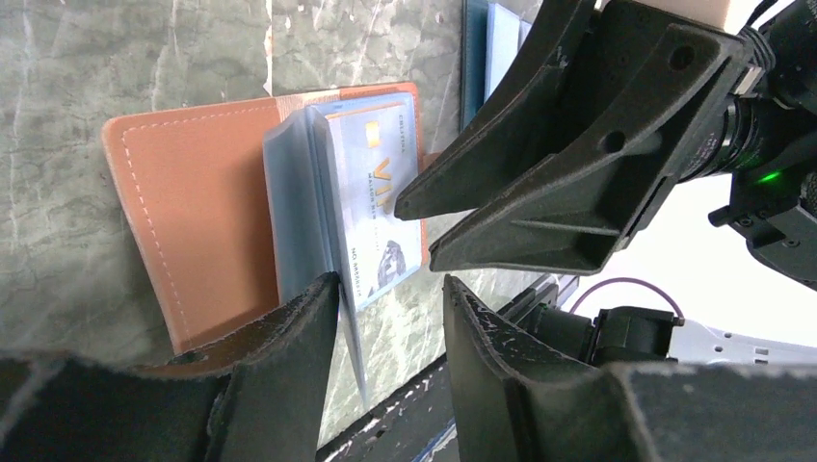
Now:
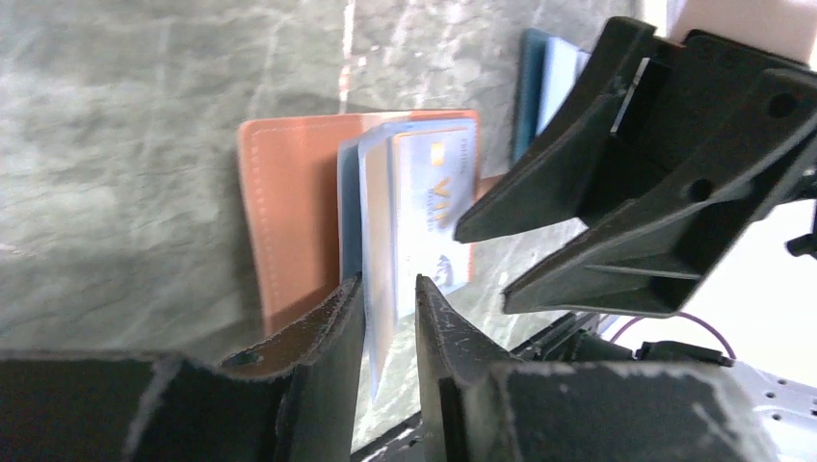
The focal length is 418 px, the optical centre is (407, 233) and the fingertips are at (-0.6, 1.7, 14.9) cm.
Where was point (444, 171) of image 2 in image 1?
[383, 152]
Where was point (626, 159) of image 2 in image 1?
[562, 130]
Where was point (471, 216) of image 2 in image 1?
[412, 190]
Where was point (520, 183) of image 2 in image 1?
[463, 156]
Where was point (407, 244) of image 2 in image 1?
[350, 235]
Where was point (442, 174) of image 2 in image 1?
[381, 155]
